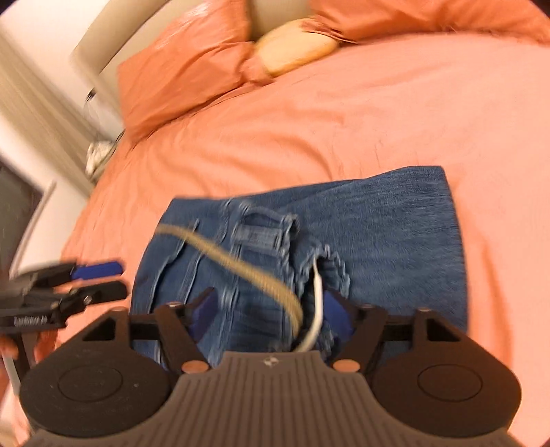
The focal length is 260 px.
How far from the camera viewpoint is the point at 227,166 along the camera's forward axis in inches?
17.21

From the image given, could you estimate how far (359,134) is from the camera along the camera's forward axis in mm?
323

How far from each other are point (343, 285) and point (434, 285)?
0.08m

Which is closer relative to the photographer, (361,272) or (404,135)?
(361,272)

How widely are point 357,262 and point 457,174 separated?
0.15 meters

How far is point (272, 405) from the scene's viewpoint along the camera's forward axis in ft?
0.14

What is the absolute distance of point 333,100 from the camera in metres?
0.39

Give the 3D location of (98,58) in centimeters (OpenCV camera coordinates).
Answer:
(-84.3, -83.8, 79.4)

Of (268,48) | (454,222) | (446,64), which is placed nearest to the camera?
(454,222)

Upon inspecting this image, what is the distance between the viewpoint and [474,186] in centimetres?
20.6

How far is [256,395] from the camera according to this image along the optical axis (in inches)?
1.86

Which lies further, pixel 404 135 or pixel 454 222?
pixel 404 135

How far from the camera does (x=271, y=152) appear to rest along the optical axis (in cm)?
39.5

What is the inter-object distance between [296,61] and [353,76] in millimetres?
200

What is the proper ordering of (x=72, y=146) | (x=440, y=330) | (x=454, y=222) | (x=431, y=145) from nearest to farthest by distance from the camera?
1. (x=440, y=330)
2. (x=454, y=222)
3. (x=431, y=145)
4. (x=72, y=146)

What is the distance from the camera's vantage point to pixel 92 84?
3.043 feet

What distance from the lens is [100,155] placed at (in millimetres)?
1298

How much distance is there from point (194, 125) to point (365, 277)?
2.024ft

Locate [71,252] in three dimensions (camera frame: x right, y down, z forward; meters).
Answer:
(-0.748, 0.070, 0.728)

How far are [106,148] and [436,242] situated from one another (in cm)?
173.6

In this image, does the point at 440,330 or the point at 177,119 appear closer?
the point at 440,330

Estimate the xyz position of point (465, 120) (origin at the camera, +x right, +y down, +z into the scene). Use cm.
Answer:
(24.9, -14.8, 24.4)

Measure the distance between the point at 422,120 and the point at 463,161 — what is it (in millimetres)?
91
